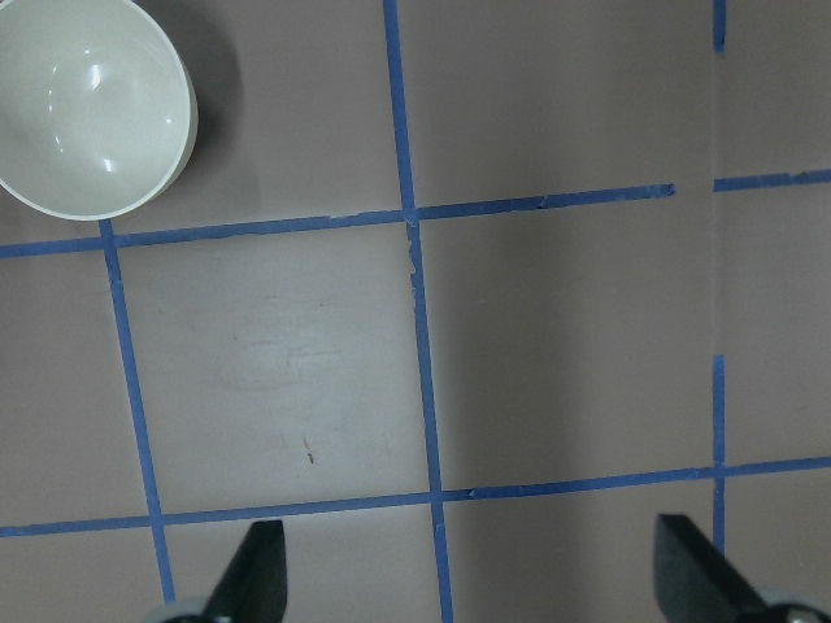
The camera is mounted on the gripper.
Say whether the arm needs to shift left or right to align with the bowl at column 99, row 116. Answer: left
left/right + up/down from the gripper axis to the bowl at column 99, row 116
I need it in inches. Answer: 10 to the left; 7 up
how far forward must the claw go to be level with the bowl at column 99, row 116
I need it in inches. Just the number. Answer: 12
